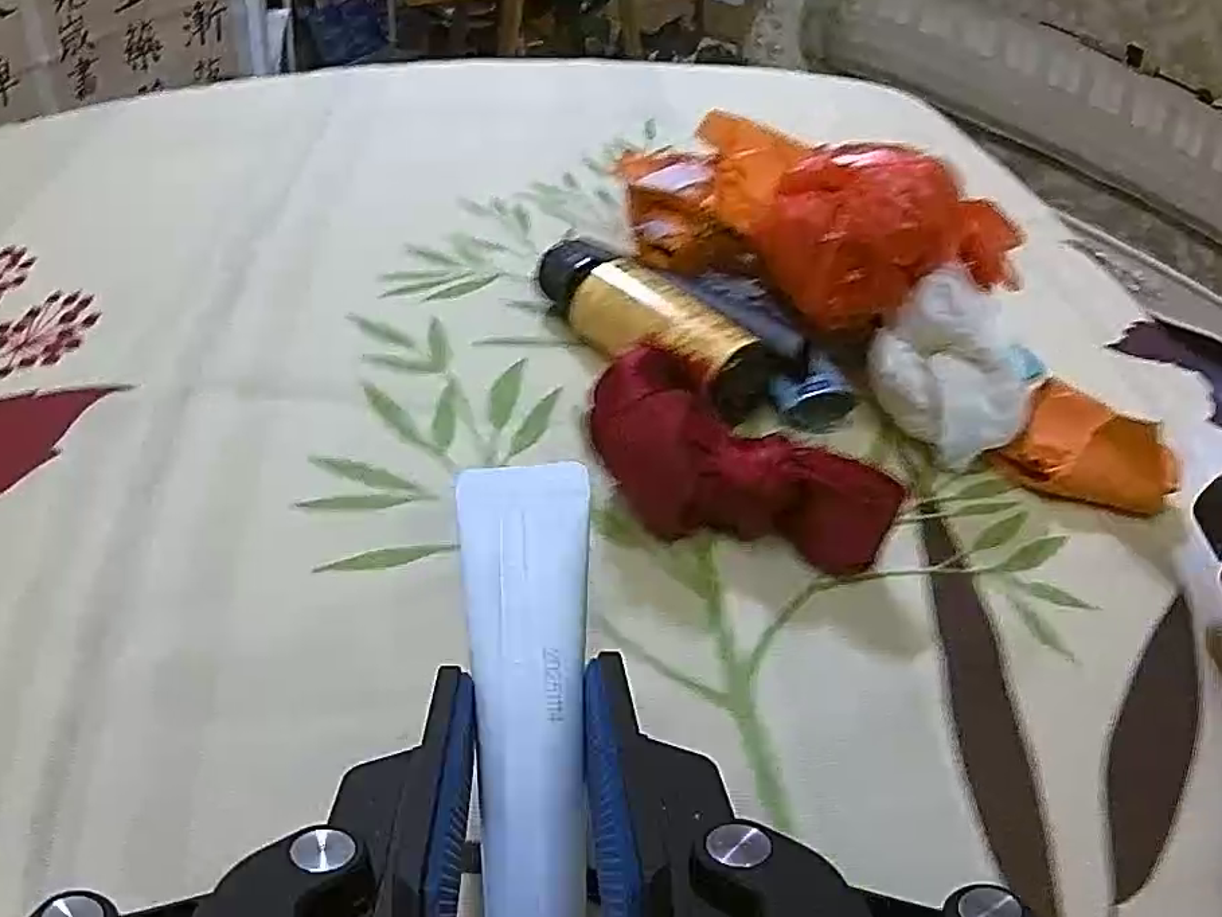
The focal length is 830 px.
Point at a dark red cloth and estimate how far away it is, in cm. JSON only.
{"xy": [683, 472], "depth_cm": 15.9}
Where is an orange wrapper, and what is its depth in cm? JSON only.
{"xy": [1086, 453], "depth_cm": 17.4}
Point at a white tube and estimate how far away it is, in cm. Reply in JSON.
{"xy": [518, 521], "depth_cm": 13.9}
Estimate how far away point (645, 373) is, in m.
0.168
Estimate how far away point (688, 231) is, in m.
0.228
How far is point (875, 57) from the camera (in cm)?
138.2
